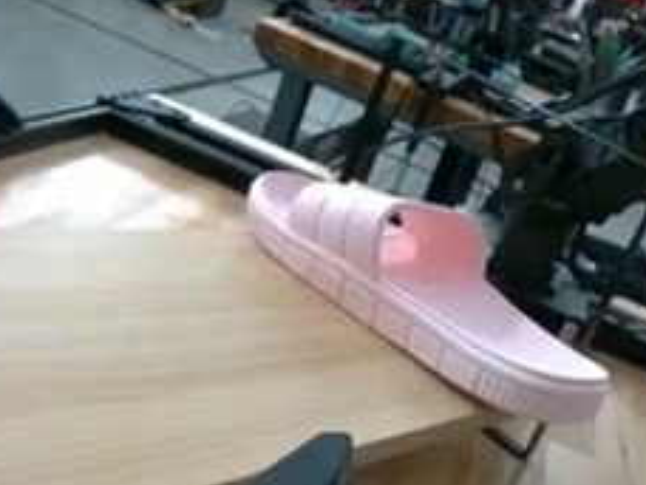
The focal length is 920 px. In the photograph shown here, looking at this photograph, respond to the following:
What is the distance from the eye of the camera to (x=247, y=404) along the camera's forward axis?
1.267 ft

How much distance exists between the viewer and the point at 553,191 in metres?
0.692

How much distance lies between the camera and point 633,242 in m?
0.679

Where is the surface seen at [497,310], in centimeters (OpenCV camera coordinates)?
(9.7, 3.8, 50.2)

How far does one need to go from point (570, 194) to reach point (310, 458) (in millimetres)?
612

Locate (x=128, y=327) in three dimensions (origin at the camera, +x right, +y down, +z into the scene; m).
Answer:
(-0.082, 0.038, 0.414)

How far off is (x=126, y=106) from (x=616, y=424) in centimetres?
48.9

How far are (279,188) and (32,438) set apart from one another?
26.7cm

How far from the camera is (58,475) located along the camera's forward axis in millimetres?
308

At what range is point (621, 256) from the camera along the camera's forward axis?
70.3 cm

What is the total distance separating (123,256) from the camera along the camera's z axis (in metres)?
0.480

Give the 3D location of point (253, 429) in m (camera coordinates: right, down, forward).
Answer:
(-0.026, 0.075, 0.368)

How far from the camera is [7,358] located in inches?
14.26

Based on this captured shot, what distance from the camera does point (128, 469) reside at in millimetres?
322

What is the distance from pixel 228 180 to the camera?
2.597 ft

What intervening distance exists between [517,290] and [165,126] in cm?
33.0
